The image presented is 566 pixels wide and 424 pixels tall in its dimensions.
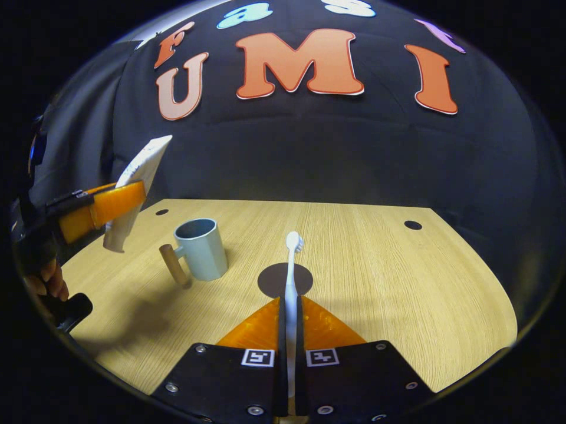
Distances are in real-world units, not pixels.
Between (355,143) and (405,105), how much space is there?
204 mm

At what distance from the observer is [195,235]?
1.021ft

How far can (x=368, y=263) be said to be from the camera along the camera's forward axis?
11.88 inches

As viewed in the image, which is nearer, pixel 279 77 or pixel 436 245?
pixel 436 245

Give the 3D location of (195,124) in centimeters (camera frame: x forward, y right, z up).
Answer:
(57.0, -32.2, 36.5)

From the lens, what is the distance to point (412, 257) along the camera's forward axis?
29.6 cm

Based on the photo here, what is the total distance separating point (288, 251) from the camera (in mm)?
361

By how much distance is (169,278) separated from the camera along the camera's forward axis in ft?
0.96

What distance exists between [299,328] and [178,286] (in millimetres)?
279

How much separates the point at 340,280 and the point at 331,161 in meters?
0.38

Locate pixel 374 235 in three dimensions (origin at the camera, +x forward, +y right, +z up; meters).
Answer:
(0.382, 0.203, -0.059)

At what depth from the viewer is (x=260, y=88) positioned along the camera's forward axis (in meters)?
0.44

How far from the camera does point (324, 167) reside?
1.731 ft

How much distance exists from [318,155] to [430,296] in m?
0.48

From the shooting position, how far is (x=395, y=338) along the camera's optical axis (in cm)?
15.2

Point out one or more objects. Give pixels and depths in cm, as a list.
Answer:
- wooden desk (381,282): 25.4 cm
- dark round coaster (275,281): 28.6 cm
- cup (200,248): 26.2 cm

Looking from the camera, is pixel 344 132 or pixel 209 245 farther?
pixel 344 132

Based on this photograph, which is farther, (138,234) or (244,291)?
(138,234)
